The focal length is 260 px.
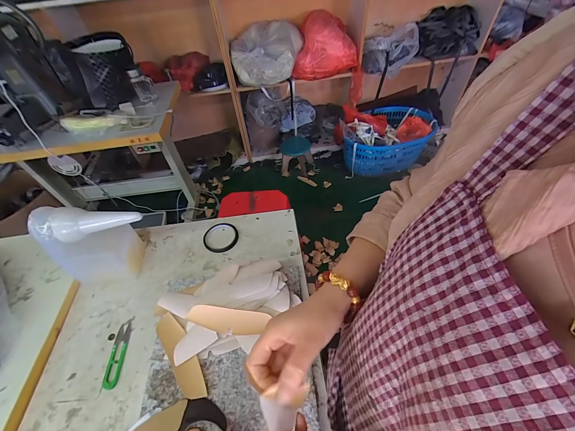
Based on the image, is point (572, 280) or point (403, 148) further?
point (403, 148)

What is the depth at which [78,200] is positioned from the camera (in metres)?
1.680

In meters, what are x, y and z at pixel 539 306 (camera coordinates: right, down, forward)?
(0.140, 0.050, 0.142)

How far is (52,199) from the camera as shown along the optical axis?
1604 mm

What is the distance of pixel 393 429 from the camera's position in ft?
0.672

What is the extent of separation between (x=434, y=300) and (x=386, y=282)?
0.055 m

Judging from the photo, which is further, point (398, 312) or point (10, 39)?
point (10, 39)

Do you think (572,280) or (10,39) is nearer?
(572,280)

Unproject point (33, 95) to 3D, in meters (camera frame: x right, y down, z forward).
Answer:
(-1.138, -0.538, 1.151)

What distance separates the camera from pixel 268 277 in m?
0.543

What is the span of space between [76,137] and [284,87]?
1.174 meters

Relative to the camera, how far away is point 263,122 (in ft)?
5.902

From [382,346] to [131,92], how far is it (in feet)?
4.664

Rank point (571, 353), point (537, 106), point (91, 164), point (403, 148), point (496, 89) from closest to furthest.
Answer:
1. point (571, 353)
2. point (537, 106)
3. point (496, 89)
4. point (91, 164)
5. point (403, 148)

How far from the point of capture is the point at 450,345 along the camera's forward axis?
15.3 cm

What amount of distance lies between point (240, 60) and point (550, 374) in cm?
170.7

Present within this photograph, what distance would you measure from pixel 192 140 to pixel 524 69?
83.27 inches

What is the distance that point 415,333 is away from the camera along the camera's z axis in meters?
0.177

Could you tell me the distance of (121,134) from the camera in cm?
108.8

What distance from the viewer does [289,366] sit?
0.762 feet

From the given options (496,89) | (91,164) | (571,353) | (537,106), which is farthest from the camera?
(91,164)

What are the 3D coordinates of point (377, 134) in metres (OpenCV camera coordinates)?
(0.605, -0.548, 1.729)

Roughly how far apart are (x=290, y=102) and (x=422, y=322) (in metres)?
1.939
